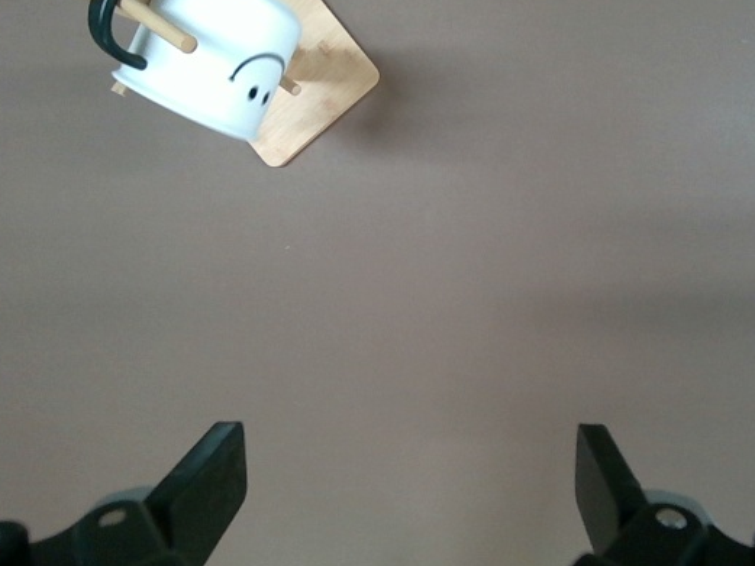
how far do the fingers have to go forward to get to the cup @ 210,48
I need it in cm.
15.3
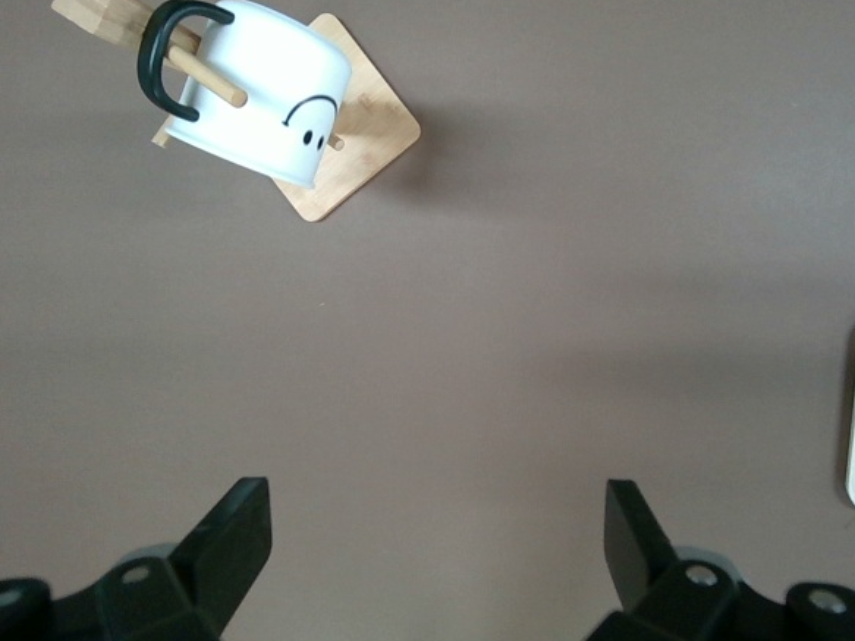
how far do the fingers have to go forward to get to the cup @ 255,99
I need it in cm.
15.5
